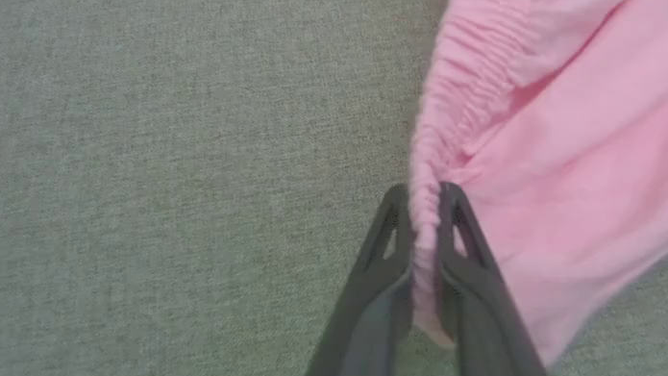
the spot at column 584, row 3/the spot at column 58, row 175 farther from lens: The spot at column 58, row 175.
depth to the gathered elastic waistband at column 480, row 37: 12cm.
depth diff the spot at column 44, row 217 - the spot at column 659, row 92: 4cm.
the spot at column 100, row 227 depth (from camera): 16cm.
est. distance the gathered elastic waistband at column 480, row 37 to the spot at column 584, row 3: 4cm.
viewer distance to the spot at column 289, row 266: 14cm.
